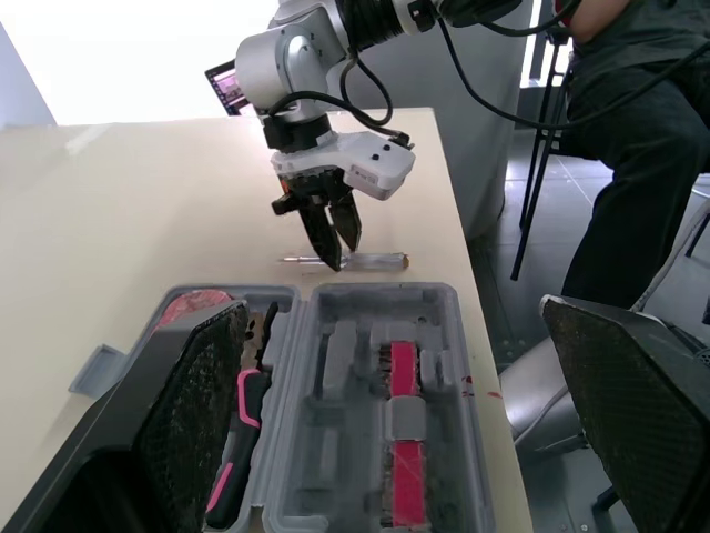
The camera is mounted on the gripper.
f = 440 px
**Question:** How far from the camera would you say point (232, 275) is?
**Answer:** 395 millimeters.

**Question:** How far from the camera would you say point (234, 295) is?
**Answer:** 360 millimeters.

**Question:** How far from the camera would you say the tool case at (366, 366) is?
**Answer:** 302 millimeters.

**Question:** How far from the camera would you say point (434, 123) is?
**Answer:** 670 millimeters.

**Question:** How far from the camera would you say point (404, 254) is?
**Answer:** 403 millimeters.

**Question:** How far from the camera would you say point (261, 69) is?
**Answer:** 299 millimeters.

